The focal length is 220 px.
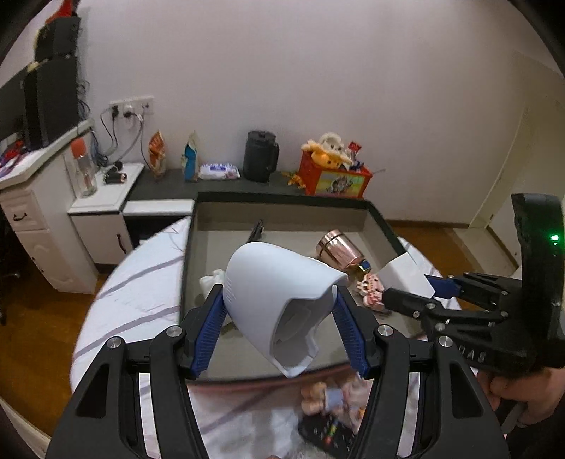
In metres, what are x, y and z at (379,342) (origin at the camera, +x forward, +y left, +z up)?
(0.066, -0.037, -0.041)

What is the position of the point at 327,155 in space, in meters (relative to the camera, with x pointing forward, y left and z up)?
(0.881, -0.215, 0.327)

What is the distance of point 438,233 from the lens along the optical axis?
6.230 feet

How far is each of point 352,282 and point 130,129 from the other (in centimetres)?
112.0

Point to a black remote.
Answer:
(328,430)

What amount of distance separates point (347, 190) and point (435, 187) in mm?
1145

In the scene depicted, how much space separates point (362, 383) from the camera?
15.1cm

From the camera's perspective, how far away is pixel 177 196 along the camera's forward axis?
0.84 m

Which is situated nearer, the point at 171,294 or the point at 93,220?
the point at 171,294

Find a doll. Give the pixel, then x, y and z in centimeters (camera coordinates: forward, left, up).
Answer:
(328, 395), at (14.9, -4.5, -14.5)

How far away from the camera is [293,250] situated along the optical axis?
0.30 meters

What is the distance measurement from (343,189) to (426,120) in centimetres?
85.9

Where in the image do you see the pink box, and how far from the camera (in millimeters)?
(282, 199), 310 millimeters

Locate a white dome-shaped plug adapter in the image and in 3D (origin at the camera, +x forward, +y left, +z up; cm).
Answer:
(278, 300), at (8.6, -0.1, -2.8)

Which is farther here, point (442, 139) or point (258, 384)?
point (442, 139)

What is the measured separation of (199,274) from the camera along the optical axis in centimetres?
24.4

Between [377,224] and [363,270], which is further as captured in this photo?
[377,224]

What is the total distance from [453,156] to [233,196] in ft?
6.37

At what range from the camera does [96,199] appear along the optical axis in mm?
681

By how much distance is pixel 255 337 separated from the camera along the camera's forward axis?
93 millimetres

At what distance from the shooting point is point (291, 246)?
309mm
